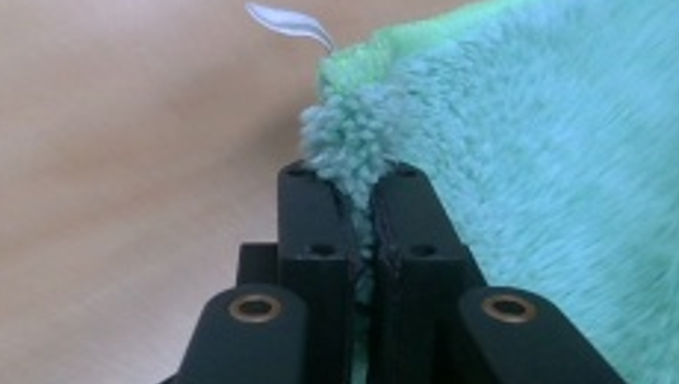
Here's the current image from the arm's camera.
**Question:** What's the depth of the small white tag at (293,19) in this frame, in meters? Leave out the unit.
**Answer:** 0.161

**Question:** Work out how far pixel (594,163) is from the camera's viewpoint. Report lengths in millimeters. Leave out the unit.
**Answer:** 134

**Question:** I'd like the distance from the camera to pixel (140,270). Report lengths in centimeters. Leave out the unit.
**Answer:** 12.7

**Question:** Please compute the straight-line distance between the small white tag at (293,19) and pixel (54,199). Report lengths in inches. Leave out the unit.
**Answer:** 2.8

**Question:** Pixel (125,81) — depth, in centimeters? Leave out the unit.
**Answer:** 15.0

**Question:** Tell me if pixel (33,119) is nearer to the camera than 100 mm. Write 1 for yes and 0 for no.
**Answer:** 0

